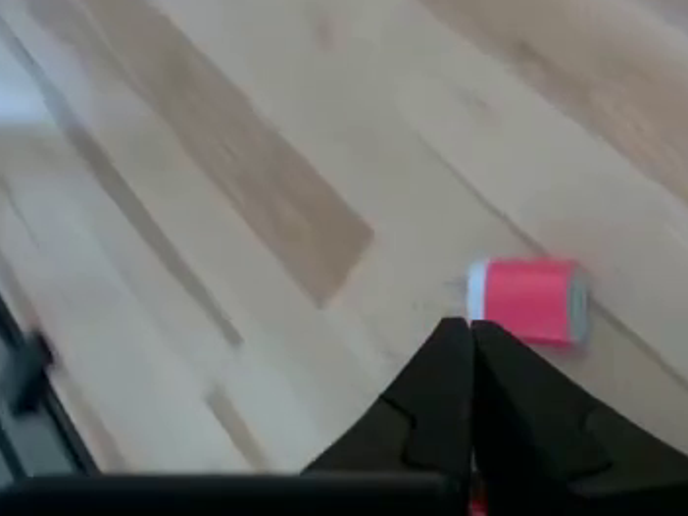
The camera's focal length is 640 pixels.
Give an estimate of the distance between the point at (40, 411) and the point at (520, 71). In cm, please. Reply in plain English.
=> 35.5 cm
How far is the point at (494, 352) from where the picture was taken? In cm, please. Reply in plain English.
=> 9.0 cm, roughly.
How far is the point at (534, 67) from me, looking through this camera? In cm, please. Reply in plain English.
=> That's 23.0 cm.
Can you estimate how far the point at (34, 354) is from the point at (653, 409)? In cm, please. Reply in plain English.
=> They're about 35.9 cm apart.
